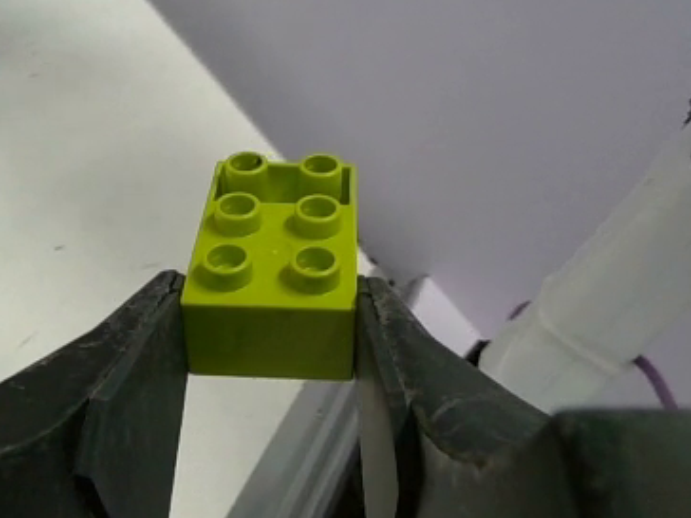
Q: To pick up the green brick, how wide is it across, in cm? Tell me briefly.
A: In reality, the green brick is 3.0 cm wide.
